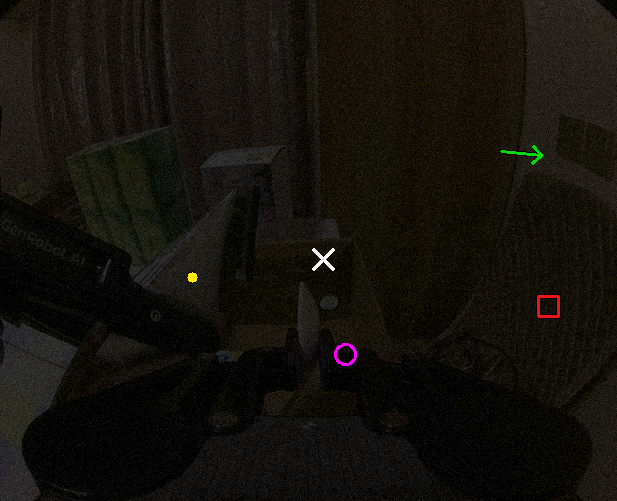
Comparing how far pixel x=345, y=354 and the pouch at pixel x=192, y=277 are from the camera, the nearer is pixel x=345, y=354.
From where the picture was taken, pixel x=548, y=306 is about 40.9 cm away.
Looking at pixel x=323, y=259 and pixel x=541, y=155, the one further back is pixel x=541, y=155.
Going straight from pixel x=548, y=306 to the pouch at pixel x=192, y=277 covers 59.1 cm.
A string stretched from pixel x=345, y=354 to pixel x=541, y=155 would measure 69.8 cm.
